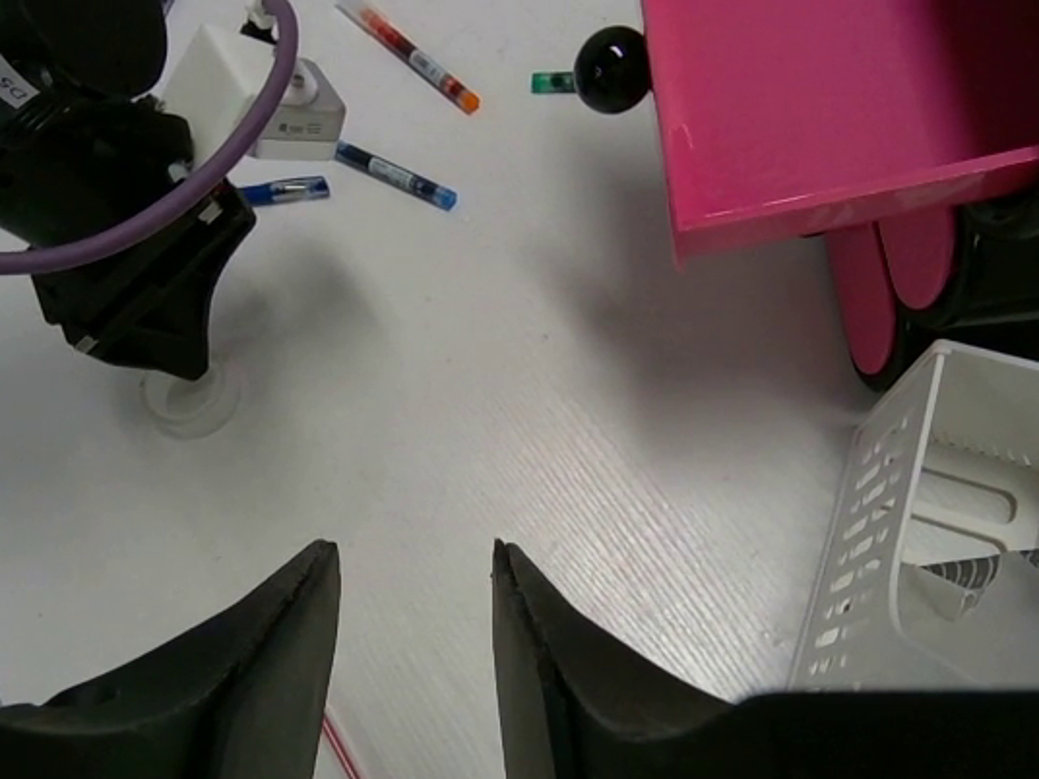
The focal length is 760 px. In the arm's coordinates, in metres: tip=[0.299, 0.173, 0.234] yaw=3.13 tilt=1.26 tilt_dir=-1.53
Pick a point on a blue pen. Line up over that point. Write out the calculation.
Blue pen: at (293, 188)
Spot straight below the gripper: (502, 681)
Gap right in the image ≈ -0.120 m
Gap up in the image ≈ 0.288 m
Image right, in the arm's axes = (cos(yaw), sin(yaw)) = (cos(3.13), sin(3.13)) = (-1.000, 0.012)
Image up, in the arm's axes = (-sin(yaw), cos(yaw)) = (-0.012, -1.000)
Move = gap right × image right + gap up × image up = -0.120 × (-1.000, 0.012) + 0.288 × (-0.012, -1.000) = (0.117, -0.289) m
Goal = tip + move = (0.299, 0.173) + (0.117, -0.289) = (0.416, -0.116) m
Distance to move = √(0.117² + (-0.289)²) = 0.312 m
Lined up to begin with (within 0.02 m)? 0.312 ≥ 0.02, so no
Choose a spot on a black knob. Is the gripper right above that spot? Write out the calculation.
Black knob: at (611, 62)
Spot straight below the gripper: (502, 681)
Gap right in the image ≈ 0.057 m
Gap up in the image ≈ 0.210 m
Image right, in the arm's axes = (cos(yaw), sin(yaw)) = (cos(3.13), sin(3.13)) = (-1.000, 0.012)
Image up, in the arm's axes = (-sin(yaw), cos(yaw)) = (-0.012, -1.000)
Move = gap right × image right + gap up × image up = 0.057 × (-1.000, 0.012) + 0.210 × (-0.012, -1.000) = (-0.060, -0.209) m
Goal = tip + move = (0.299, 0.173) + (-0.060, -0.209) = (0.239, -0.036) m
Distance to move = √((-0.060)² + (-0.209)²) = 0.217 m
Lined up (within 0.02 m)? 0.217 ≥ 0.02, so no
